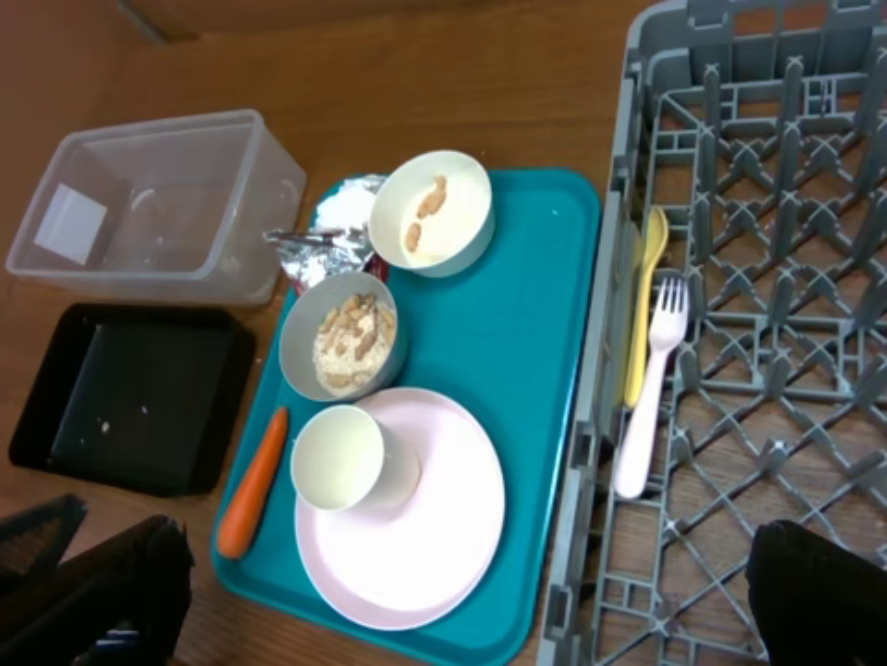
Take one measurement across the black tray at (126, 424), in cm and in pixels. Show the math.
Real size ≈ 19.3 cm
Edge pixels: (114, 484), (151, 308)
Size in pixels = √((151 - 114)² + (484 - 308)²) = 180 px
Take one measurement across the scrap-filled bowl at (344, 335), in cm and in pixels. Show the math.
Real size ≈ 11.4 cm
Edge pixels: (280, 361), (398, 317)
Size in pixels = √((398 - 280)² + (361 - 317)²) = 126 px
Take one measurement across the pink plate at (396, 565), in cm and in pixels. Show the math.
Real size ≈ 18.5 cm
Edge pixels: (341, 614), (468, 412)
Size in pixels = √((468 - 341)² + (614 - 412)²) = 239 px
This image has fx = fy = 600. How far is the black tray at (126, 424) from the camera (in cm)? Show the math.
Distance from the camera = focal length · real size / size in pixels = 600 · 19.3 / 180 = 64.3 cm
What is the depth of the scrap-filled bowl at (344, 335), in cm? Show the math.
Distance from the camera = focal length · real size / size in pixels = 600 · 11.4 / 126 = 54.3 cm
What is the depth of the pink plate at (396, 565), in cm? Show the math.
Distance from the camera = focal length · real size / size in pixels = 600 · 18.5 / 239 = 46.4 cm
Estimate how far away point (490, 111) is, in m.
0.611
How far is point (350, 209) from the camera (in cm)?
57.0
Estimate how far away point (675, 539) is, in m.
0.401
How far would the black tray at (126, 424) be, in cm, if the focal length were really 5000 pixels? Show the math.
Distance from the camera = focal length · real size / size in pixels = 5000 · 19.3 / 180 = 536.1 cm
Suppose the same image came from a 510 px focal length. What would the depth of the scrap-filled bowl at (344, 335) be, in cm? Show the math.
Distance from the camera = focal length · real size / size in pixels = 510 · 11.4 / 126 = 46.1 cm
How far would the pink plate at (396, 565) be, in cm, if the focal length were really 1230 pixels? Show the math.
Distance from the camera = focal length · real size / size in pixels = 1230 · 18.5 / 239 = 95.2 cm
